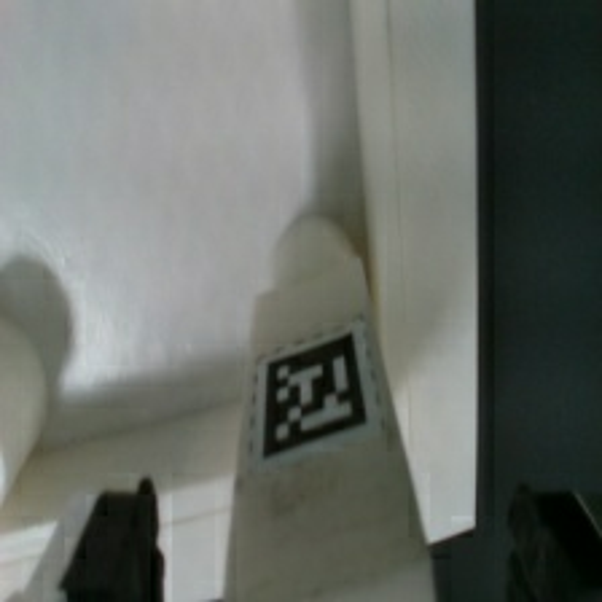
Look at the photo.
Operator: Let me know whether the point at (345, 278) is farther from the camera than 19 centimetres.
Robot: no
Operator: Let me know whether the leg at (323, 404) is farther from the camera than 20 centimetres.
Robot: no
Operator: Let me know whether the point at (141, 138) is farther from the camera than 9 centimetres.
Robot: yes
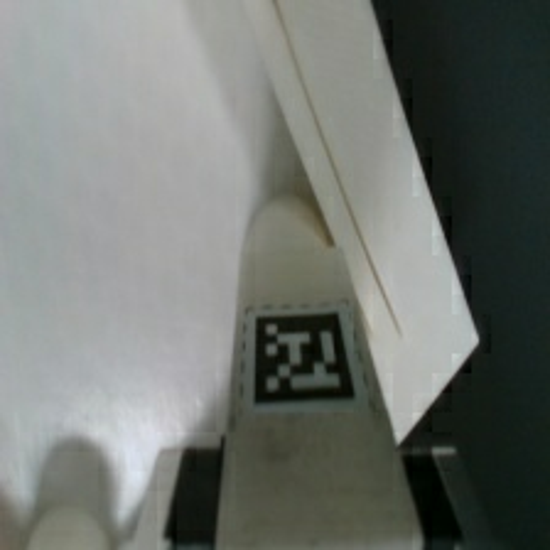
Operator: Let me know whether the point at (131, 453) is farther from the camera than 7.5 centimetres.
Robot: yes
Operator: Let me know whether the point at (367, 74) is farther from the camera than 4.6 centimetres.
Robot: yes
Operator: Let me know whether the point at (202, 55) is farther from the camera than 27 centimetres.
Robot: no
